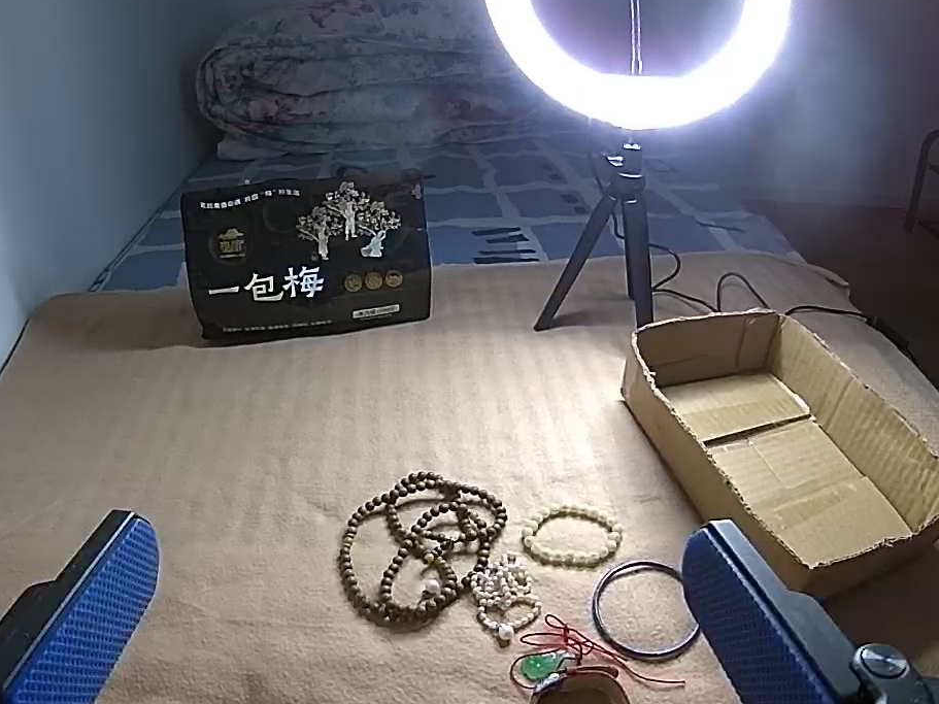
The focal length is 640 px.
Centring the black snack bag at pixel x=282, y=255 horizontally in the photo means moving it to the right.
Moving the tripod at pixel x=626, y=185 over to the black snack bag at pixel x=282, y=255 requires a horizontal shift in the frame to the left.
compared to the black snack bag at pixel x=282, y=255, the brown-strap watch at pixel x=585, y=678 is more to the right in this shot.
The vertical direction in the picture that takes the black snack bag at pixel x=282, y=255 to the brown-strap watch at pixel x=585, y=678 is down.
